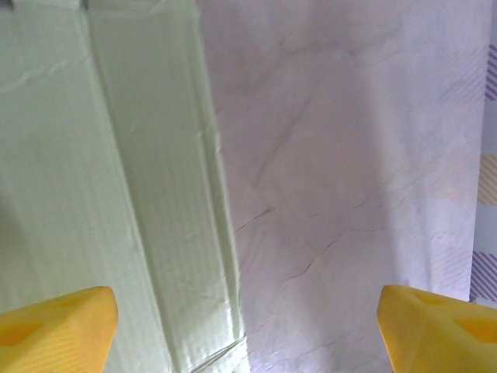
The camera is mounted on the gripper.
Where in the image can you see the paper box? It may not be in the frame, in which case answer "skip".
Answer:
(78, 195)
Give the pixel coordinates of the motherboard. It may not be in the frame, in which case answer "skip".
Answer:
skip
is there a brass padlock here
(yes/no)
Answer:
no
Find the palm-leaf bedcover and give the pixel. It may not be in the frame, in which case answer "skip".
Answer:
skip
